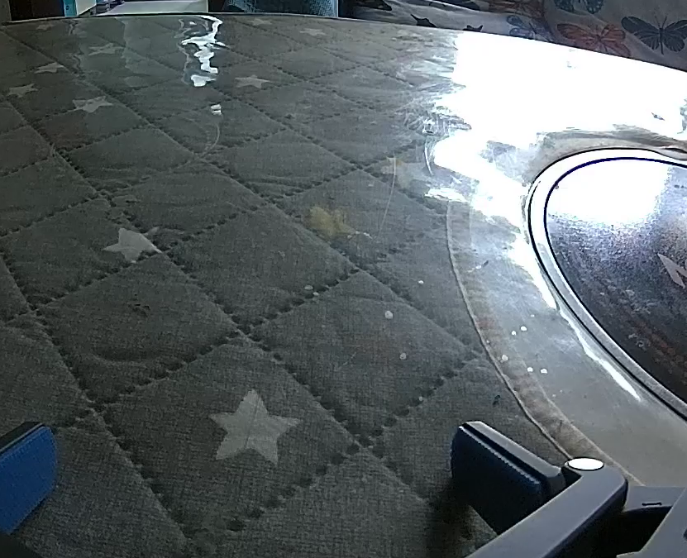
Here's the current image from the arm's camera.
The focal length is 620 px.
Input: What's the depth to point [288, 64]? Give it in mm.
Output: roughly 406 mm
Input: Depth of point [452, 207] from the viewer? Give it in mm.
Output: roughly 270 mm
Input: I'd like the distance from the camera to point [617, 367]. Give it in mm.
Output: roughly 200 mm
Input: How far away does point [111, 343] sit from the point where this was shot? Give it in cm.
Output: roughly 18.4 cm
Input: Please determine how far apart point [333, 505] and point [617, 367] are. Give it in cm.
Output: roughly 11.5 cm
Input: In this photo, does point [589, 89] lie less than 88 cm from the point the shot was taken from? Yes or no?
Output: yes
